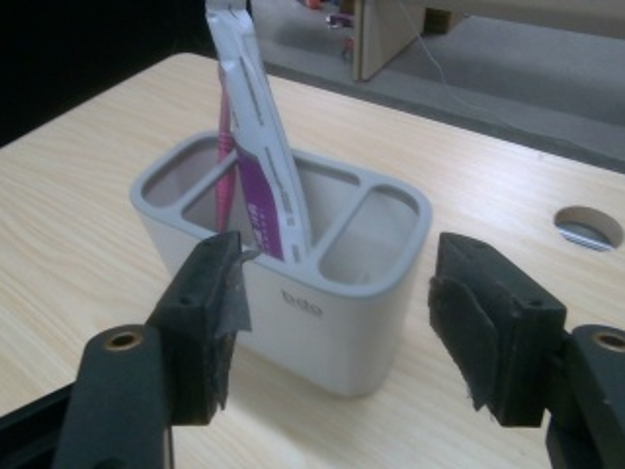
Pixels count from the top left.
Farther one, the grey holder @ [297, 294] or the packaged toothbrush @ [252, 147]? The packaged toothbrush.
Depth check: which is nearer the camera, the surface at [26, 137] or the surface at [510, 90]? The surface at [26, 137].
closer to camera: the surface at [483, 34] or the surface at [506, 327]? The surface at [506, 327].
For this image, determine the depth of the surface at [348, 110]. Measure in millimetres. 472 mm.
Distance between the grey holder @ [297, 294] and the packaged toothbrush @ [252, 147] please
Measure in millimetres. 81 mm.
